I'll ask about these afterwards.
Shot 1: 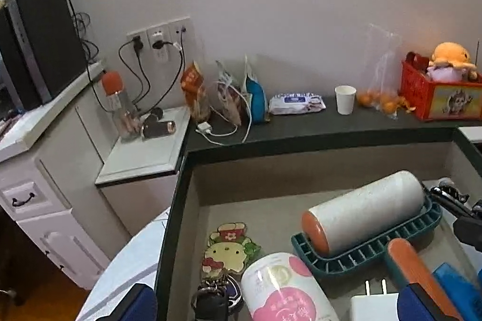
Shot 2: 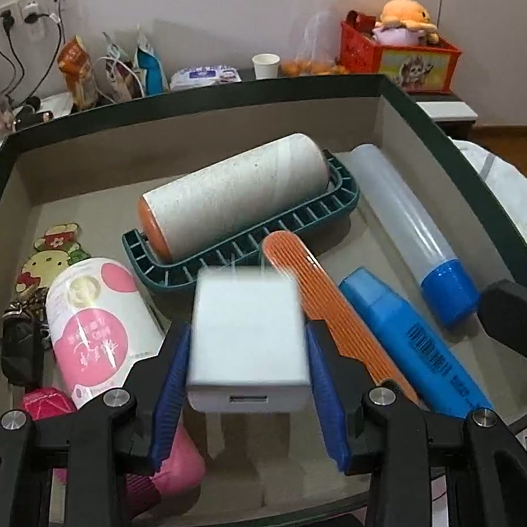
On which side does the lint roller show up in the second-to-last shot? Right
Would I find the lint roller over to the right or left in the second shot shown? Left
